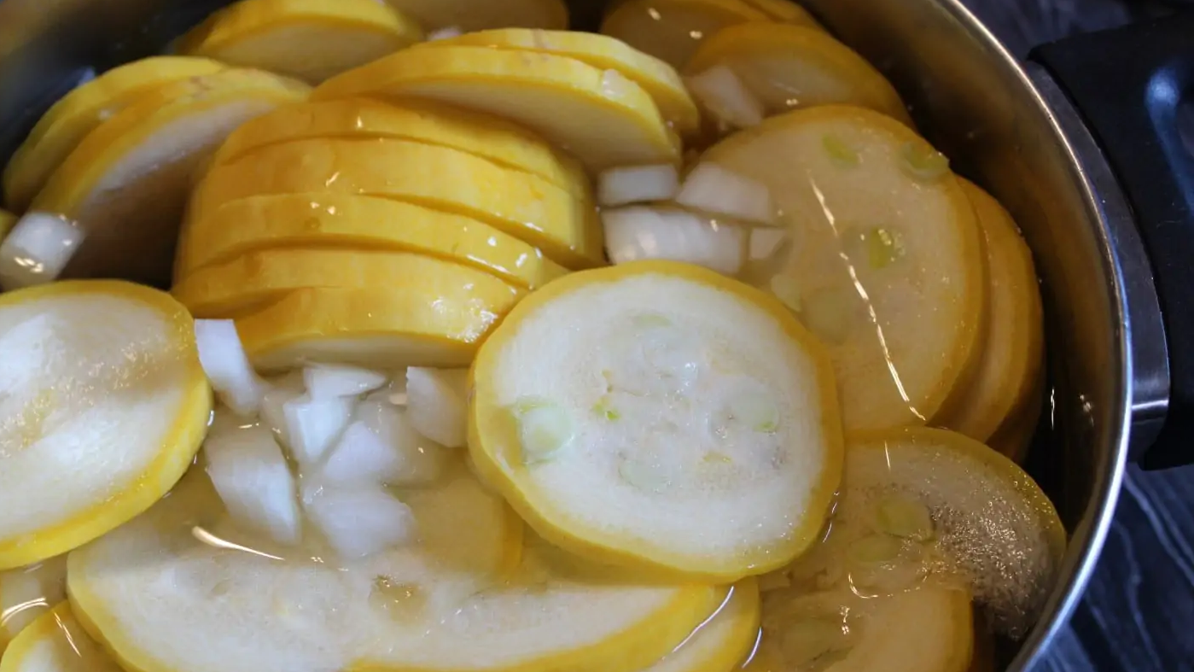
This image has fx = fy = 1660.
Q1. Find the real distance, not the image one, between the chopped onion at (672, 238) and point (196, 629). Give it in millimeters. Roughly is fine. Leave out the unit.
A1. 100

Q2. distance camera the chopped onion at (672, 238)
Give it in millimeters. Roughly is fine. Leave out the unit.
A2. 275

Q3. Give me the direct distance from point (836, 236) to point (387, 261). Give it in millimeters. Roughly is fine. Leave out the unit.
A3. 77

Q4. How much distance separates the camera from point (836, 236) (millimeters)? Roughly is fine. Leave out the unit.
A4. 275

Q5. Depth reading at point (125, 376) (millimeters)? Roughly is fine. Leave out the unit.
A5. 263

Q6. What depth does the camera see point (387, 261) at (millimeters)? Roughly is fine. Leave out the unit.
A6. 252

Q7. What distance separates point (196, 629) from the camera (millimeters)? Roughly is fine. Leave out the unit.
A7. 244

